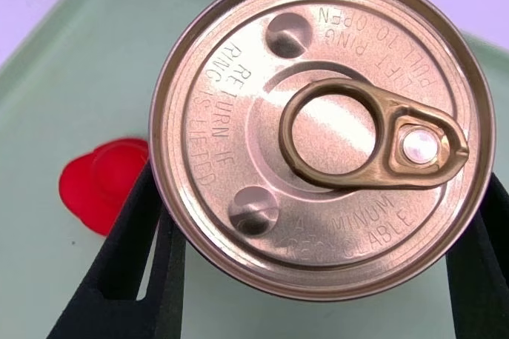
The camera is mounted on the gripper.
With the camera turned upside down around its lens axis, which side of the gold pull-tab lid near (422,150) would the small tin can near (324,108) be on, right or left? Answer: right
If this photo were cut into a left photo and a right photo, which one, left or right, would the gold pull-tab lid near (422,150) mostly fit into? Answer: right
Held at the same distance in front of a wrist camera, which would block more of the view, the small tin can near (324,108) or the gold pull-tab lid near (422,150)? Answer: the small tin can
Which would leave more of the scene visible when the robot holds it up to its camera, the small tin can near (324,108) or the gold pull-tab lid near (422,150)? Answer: the gold pull-tab lid
